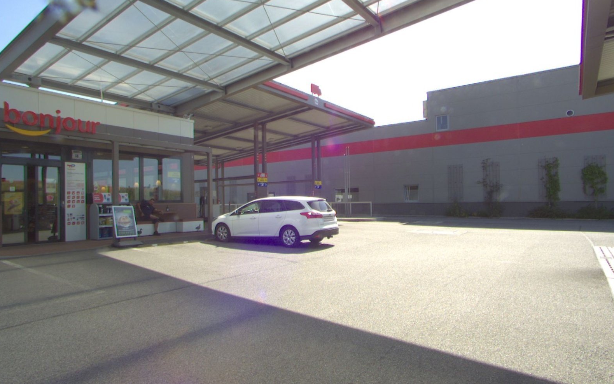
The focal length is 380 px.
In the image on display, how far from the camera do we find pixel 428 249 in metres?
11.2

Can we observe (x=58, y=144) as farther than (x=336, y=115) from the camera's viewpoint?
No

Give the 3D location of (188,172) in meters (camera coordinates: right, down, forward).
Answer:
(-4.81, -0.78, 15.36)

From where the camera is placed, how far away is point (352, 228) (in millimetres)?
18379

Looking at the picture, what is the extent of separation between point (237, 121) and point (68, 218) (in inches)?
508

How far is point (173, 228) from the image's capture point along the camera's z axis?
14.6 meters

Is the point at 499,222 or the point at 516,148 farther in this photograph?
the point at 516,148

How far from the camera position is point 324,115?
2342 centimetres

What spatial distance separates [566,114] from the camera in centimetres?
2453

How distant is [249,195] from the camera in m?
39.9

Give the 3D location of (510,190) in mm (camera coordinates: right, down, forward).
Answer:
(13670, -63, 26213)

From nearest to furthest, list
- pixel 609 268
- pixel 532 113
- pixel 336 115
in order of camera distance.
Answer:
pixel 609 268 < pixel 336 115 < pixel 532 113

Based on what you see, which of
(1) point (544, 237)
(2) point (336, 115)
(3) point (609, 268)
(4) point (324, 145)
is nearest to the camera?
(3) point (609, 268)

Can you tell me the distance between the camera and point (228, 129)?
77.0 ft

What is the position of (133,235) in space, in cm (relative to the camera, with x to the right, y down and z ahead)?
(-514, 123, 1115)

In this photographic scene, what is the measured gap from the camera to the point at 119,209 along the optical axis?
437 inches

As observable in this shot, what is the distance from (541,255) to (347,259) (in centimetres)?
526

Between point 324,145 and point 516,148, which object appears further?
point 324,145

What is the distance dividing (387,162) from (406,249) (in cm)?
2059

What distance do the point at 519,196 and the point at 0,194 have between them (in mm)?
27467

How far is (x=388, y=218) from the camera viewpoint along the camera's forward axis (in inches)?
1063

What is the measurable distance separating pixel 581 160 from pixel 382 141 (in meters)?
13.2

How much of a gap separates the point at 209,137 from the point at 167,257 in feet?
53.3
